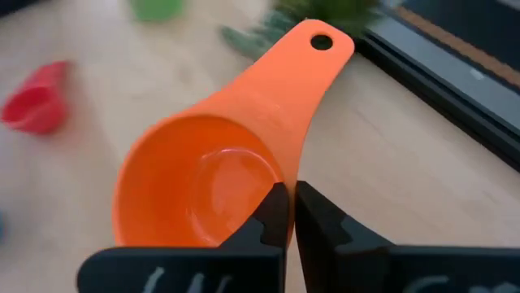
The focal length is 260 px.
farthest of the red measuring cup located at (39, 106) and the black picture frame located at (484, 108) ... the red measuring cup
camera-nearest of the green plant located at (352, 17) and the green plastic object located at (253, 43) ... the green plant
